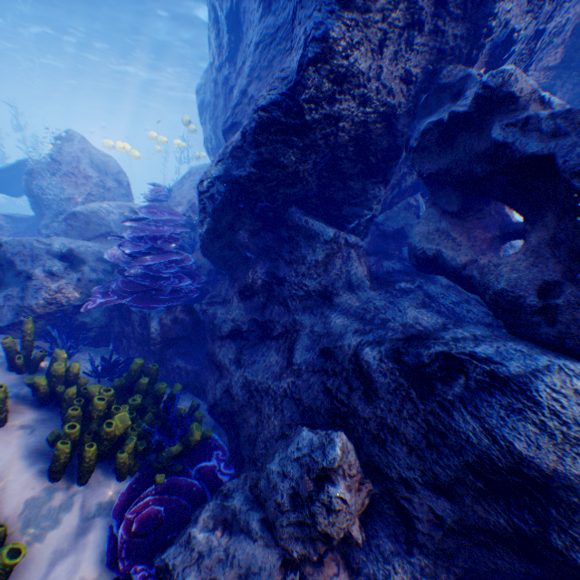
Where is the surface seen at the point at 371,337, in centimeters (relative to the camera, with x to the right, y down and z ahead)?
(87, 51, 313)

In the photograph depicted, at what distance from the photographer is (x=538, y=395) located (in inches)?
82.6

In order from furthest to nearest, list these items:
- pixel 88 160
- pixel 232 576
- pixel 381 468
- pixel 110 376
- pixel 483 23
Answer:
1. pixel 88 160
2. pixel 110 376
3. pixel 483 23
4. pixel 381 468
5. pixel 232 576

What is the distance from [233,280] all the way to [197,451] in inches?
101

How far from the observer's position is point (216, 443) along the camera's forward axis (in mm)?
3842

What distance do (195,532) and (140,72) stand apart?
34.2 meters

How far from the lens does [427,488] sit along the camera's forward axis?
2.47 m

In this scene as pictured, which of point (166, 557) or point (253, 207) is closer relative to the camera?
point (166, 557)

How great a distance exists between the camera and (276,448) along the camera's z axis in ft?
8.97

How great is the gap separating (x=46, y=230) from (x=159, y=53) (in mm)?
20480

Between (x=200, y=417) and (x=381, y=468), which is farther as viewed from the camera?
(x=200, y=417)

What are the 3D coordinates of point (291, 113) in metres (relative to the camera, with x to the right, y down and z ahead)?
(0.01, -1.87, 3.08)

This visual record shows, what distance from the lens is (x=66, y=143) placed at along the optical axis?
884 cm

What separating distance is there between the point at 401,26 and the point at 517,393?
11.6 ft

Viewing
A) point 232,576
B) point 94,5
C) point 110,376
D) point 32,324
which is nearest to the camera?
point 232,576

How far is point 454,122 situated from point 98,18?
24708mm

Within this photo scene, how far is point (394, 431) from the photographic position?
2641 millimetres

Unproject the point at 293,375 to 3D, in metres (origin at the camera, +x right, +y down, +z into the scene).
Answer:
(0.04, 1.06, 3.58)

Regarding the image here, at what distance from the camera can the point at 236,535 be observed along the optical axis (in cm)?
240

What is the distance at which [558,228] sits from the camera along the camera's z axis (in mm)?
2410

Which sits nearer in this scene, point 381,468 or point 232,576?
point 232,576

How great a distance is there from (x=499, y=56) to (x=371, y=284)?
316cm

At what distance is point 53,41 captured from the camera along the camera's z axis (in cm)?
2144
